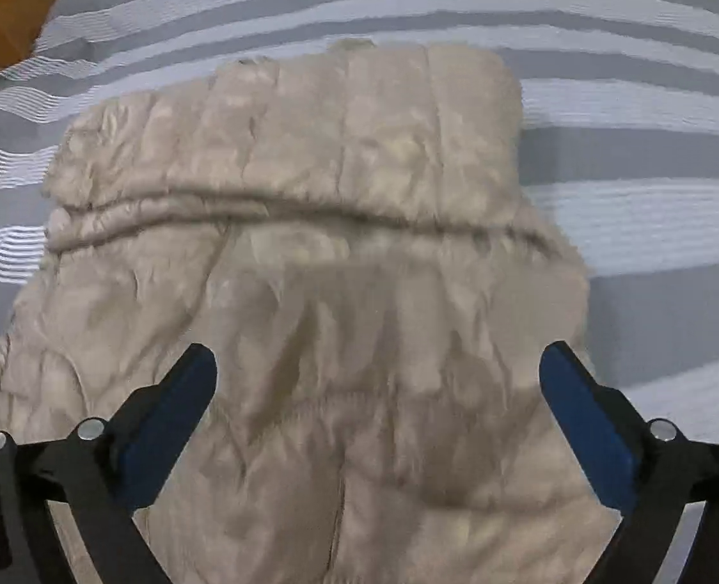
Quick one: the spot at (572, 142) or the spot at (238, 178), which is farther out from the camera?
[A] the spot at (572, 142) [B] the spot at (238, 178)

[A]

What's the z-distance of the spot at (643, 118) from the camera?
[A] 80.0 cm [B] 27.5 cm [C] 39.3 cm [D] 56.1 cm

[B]

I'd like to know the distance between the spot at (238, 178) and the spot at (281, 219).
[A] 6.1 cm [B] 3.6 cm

[B]

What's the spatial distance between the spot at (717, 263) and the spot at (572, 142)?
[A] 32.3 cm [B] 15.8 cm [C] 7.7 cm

[B]

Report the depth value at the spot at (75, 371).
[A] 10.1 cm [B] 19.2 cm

[B]

